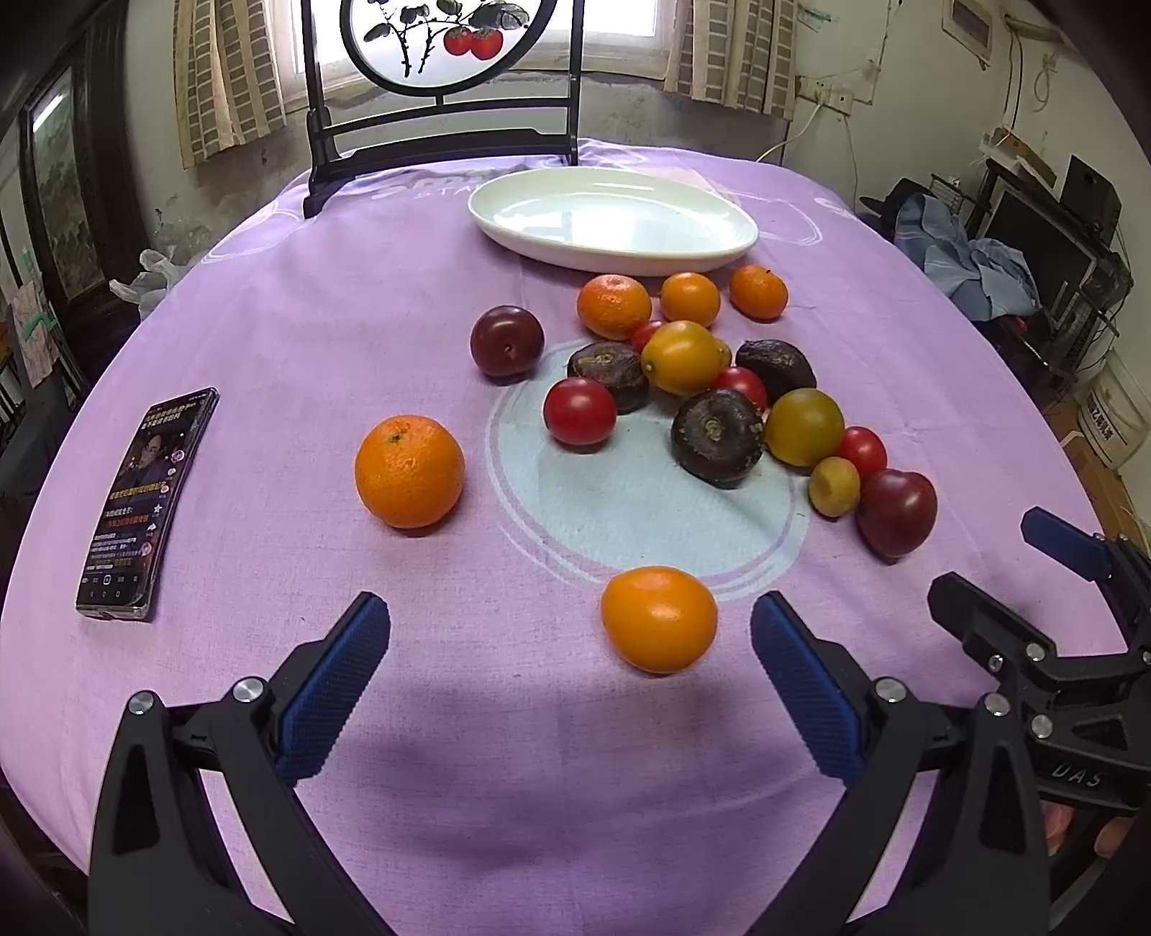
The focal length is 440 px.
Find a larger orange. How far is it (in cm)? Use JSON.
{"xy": [613, 304], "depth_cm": 23.6}
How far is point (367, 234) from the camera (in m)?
0.35
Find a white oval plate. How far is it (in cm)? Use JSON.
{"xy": [593, 219], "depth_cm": 36.5}
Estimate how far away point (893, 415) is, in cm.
23.0
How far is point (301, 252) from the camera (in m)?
0.33
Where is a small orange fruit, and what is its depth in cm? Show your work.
Location: (409, 463)
Endpoints: (409, 415), (409, 528)
Size in the image = 528 - 415 = 113 px
True size ~ 4.4 cm
Depth = focal length * true size / size in the image = 440 * 4.4 / 113 = 17.1 cm
